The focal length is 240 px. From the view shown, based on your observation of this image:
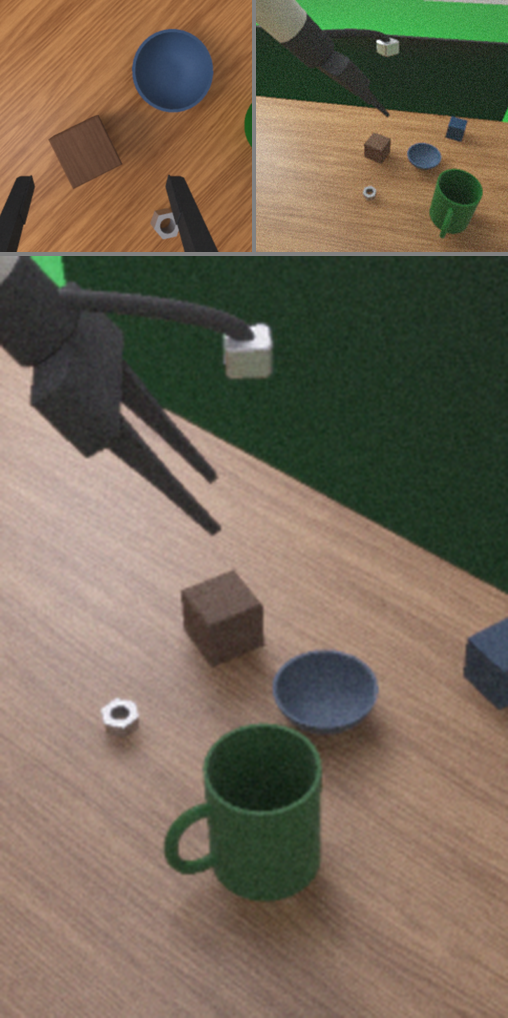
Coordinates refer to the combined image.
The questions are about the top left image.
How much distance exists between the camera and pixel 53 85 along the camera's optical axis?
0.246m

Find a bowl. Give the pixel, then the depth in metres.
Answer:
[172,70], 0.267 metres

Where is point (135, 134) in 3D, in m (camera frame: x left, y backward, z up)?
(-0.009, -0.265, -0.009)

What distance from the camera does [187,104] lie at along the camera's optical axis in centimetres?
25.2

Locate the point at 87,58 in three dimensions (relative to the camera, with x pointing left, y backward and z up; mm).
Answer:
(42, -252, 72)

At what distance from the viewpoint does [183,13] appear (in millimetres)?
272

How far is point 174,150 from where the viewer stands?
0.901 feet

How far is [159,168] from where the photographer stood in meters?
0.272

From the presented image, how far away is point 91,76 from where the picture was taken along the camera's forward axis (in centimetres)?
25.3

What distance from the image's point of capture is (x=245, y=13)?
287 millimetres

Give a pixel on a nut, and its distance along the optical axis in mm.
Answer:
(167, 229), 269 mm

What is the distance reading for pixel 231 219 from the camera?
11.45 inches

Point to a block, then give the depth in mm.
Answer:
(85, 151), 207 mm
